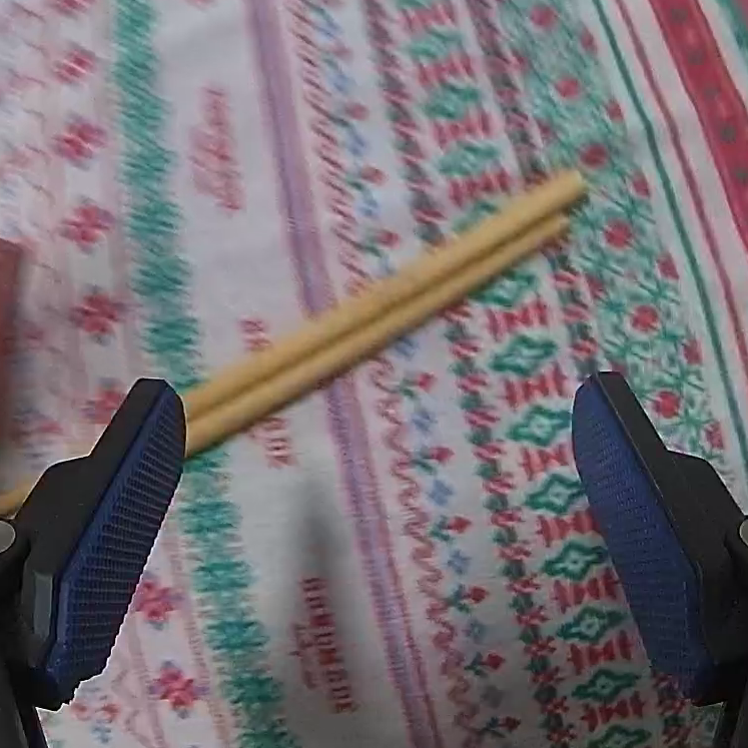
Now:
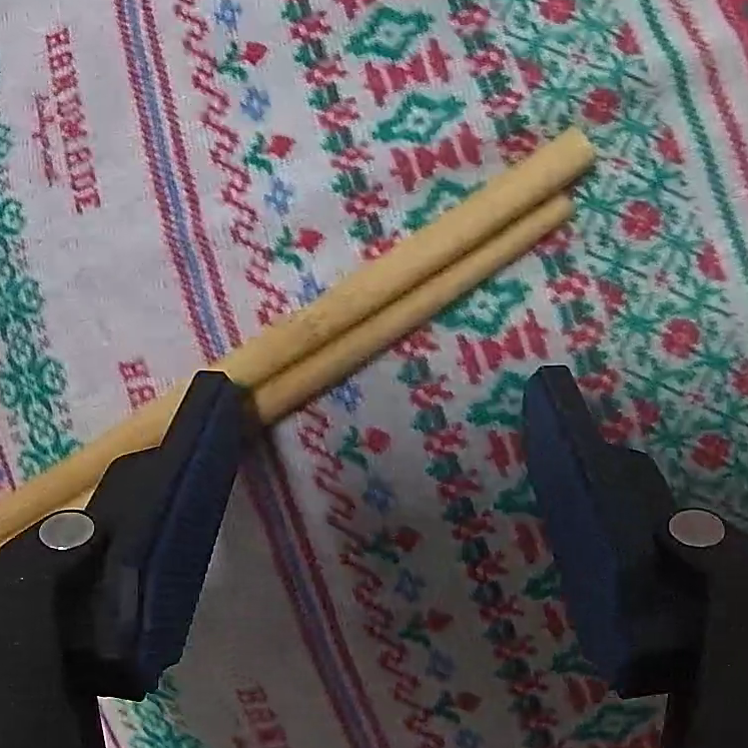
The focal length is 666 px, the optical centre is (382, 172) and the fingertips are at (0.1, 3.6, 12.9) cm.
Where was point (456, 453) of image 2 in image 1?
[480, 392]
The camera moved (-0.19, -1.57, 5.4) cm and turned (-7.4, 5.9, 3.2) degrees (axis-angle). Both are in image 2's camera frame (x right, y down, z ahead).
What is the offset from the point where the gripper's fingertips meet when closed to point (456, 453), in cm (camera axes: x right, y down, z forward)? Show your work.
Match in image 1: (480, 392)
Lens distortion: large, but it mostly cancels out here
Corrected for the turn = (480, 392) rotated by (7.4, -5.9, -3.2) degrees = (418, 295)
Disparity in y = 295 − 453 = -158 px
Pixels from centre = 295 − 172 = 123 px
Depth = (focal length × move down − pixels from centre × move ahead) / disparity = (666 × (-1.57) − 123 × 5.4) / (-158) = (-1045.62 − 664.2) / (-158) = -1709.82 / (-158) = 10.8 cm
Right of the camera ≈ 1.3 cm
Down from the camera ≈ 4.9 cm
Offset = (right, down, depth) − fingertips = (1.3, 4.9, 10.8) − (0.1, 3.6, 12.9) = (1.2, 1.3, -2.1) cm
If I closed now, would that point be between the fingertips? yes
